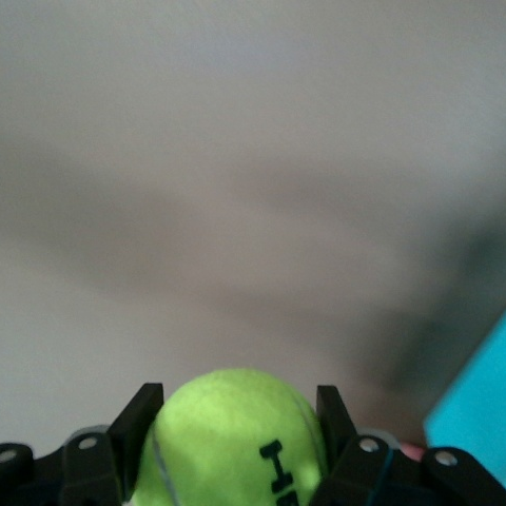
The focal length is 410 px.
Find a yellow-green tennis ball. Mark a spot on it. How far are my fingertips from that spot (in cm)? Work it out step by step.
Where the fingertips would meet: at (242, 403), depth ≈ 16.4 cm
Yellow-green tennis ball: at (235, 440), depth ≈ 12.3 cm
Ahead = object depth − fingertip depth = 12.3 − 16.4 = -4.1 cm
Right of the fingertips ≈ 0.1 cm
Down from the fingertips ≈ -0.4 cm
Straight-line distance = √(ahead² + right² + down²) = √((-4.1)² + 0.1² + (-0.4)²) = 4.1 cm
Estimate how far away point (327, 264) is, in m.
0.285
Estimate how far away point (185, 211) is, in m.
0.275
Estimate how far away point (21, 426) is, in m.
0.364
